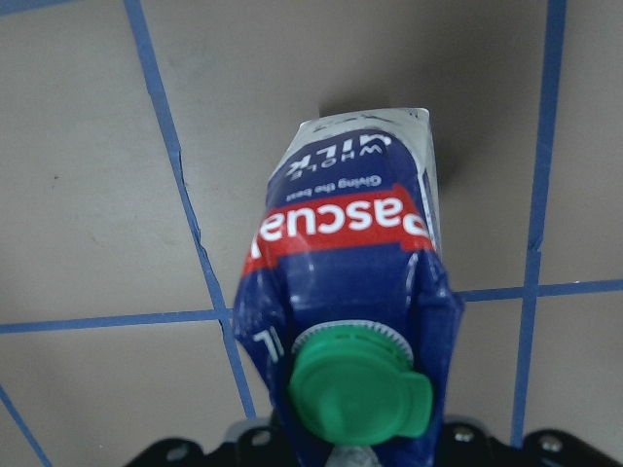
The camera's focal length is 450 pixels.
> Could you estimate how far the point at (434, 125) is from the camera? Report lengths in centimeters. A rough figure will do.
Somewhere near 28 centimeters.
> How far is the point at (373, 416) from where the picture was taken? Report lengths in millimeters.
109 millimeters.
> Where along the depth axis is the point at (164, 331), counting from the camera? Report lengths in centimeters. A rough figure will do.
Estimated at 38 centimeters.
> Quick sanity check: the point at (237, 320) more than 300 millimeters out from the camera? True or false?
false
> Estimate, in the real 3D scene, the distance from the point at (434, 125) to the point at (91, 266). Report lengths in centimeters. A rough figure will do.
About 28 centimeters.
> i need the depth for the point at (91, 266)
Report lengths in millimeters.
I'd estimate 356 millimeters.
